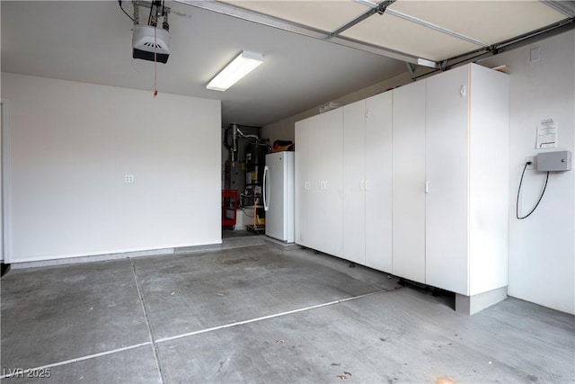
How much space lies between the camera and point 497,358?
2145 mm

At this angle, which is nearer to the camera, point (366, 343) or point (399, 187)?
point (366, 343)

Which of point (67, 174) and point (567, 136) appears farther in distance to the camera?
point (67, 174)

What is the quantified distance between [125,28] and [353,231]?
12.1 ft

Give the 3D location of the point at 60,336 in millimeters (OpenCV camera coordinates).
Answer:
(-1860, 1186, 2469)

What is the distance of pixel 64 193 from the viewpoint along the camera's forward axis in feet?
15.6

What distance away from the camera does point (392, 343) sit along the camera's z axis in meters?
2.35

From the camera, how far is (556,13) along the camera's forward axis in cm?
237

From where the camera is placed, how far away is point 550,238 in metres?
2.85

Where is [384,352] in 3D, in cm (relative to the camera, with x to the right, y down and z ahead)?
(72, 119, 223)

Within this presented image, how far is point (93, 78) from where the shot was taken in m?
4.67

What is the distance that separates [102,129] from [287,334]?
4.54 metres

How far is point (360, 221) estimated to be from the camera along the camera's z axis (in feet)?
13.8

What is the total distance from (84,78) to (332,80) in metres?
3.86

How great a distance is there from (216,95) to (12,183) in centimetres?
341

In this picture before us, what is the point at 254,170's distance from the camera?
26.3ft

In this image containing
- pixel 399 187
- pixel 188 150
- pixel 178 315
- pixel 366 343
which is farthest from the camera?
pixel 188 150

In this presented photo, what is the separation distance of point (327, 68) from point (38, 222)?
490 centimetres

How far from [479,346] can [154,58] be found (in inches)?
145

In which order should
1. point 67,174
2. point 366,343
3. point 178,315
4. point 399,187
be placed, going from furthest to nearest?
point 67,174 > point 399,187 > point 178,315 > point 366,343

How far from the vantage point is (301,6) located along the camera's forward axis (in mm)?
2248

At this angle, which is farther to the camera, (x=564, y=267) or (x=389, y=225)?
(x=389, y=225)

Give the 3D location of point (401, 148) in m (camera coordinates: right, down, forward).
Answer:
(1.33, -0.51, 3.53)
